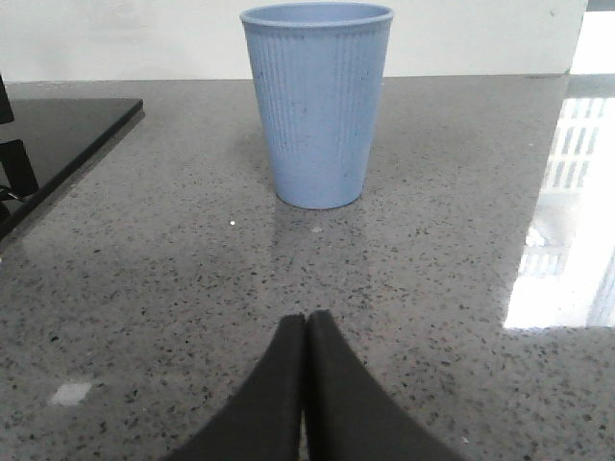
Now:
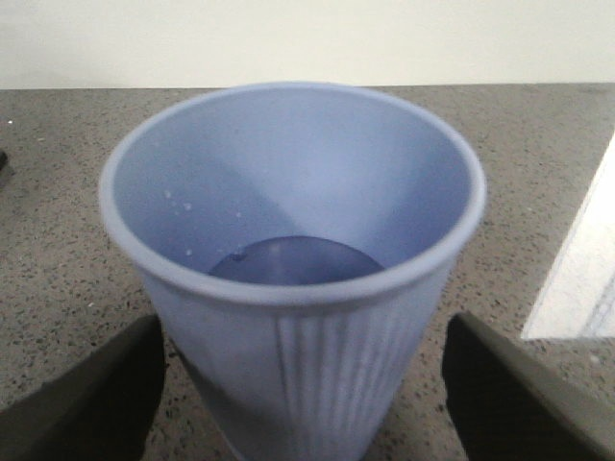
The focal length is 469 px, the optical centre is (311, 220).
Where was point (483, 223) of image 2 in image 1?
[443, 130]
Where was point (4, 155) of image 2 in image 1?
[141, 101]
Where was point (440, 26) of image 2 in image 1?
[423, 34]
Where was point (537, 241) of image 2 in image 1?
[475, 136]
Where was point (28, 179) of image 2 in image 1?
[157, 114]
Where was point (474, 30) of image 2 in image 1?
[446, 37]
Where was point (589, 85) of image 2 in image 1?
[532, 75]
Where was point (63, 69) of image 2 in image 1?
[170, 65]
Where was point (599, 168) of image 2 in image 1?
[526, 110]
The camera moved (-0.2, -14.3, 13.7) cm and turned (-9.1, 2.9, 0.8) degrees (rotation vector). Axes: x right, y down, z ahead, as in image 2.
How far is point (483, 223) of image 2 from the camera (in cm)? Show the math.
In image 1: (443, 130)
Lens distortion: small
Without the rotation = (443, 130) rotated by (9.1, -2.9, -0.8) degrees = (421, 50)
Shift in y = 50 − 223 = -173 px
Pixels from centre = 50 − 220 = -170 px
Depth = (focal length × move down − pixels from centre × move ahead) / shift = (469 × (-14.3) − (-170) × 13.7) / (-173) = (-6706.7 − (-2329)) / (-173) = -4377.7 / (-173) = 25.3 cm
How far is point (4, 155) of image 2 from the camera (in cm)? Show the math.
In image 1: (141, 101)
Lens distortion: small
Without the rotation = (141, 101) rotated by (9.1, -2.9, -0.8) degrees = (101, 17)
Shift in y = 17 − 155 = -138 px
Pixels from centre = 17 − 220 = -203 px
Depth = (focal length × move down − pixels from centre × move ahead) / shift = (469 × (-14.3) − (-203) × 13.7) / (-138) = (-6706.7 − (-2781.1)) / (-138) = -3925.6 / (-138) = 28.4 cm
